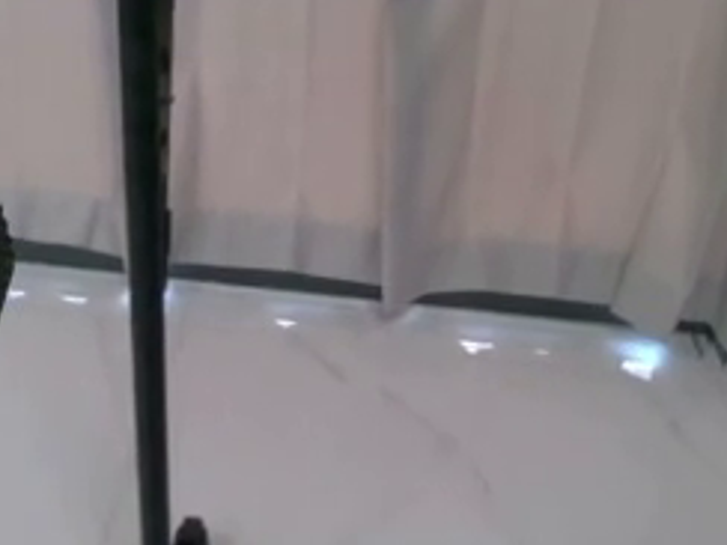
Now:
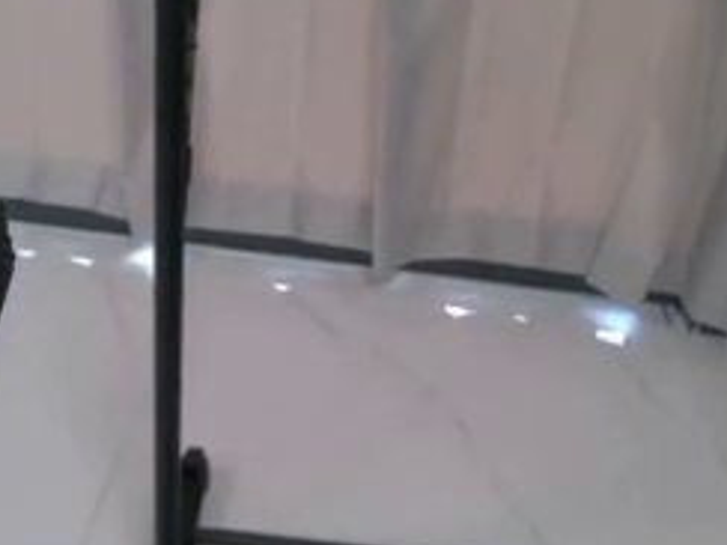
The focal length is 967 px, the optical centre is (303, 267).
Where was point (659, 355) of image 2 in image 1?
[692, 391]
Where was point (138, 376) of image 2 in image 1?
[131, 433]
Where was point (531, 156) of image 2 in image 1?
[549, 179]
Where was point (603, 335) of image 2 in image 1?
[629, 367]
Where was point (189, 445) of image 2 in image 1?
[183, 516]
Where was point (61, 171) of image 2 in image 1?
[49, 206]
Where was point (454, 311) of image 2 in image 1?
[470, 346]
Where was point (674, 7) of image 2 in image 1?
[702, 18]
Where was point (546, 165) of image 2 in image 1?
[565, 188]
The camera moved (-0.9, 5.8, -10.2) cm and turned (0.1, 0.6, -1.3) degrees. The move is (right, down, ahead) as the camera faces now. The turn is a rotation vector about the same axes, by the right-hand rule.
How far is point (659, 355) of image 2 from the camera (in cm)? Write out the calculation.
Match in image 1: (692, 391)
Lens distortion: small
Corrected for the turn = (692, 391) rotated by (-0.1, -0.6, 1.3) degrees = (677, 401)
Disparity in y = 401 - 355 = 46 px
Pixels from centre = 401 - 267 = 134 px
Depth = (focal length * move down - pixels from centre * move ahead) / disparity = (967 * 5.8 - 134 * (-10.2)) / 46 = (5608.6 - (-1366.8)) / 46 = 6975.4 / 46 = 151.6 cm
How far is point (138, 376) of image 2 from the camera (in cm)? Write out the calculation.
Match in image 1: (131, 433)
Lens distortion: small
Corrected for the turn = (131, 433) rotated by (-0.1, -0.6, 1.3) degrees = (117, 431)
Disparity in y = 431 - 376 = 55 px
Pixels from centre = 431 - 267 = 164 px
Depth = (focal length * move down - pixels from centre * move ahead) / disparity = (967 * 5.8 - 164 * (-10.2)) / 55 = (5608.6 - (-1672.8)) / 55 = 7281.4 / 55 = 132.4 cm
